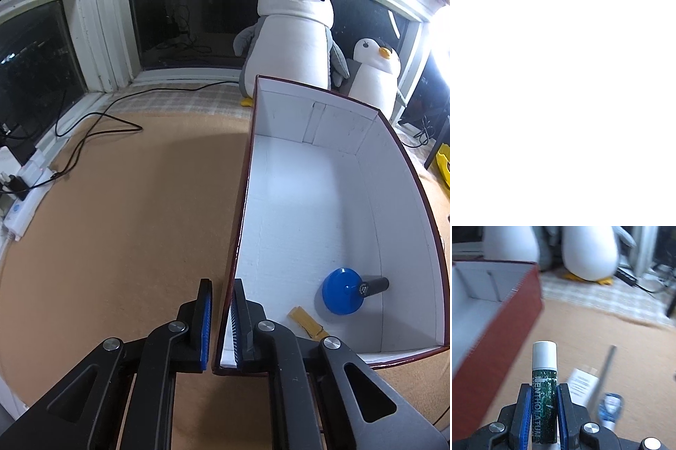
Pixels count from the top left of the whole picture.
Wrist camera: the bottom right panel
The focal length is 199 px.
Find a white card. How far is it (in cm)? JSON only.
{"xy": [583, 382], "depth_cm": 25.1}
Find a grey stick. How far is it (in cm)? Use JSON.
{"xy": [605, 369], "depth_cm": 28.3}
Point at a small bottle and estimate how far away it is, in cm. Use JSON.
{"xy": [612, 408], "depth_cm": 22.9}
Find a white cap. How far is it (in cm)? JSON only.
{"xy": [544, 355], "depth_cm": 12.0}
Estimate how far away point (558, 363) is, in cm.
29.9
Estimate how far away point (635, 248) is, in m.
0.38
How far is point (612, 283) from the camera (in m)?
0.41
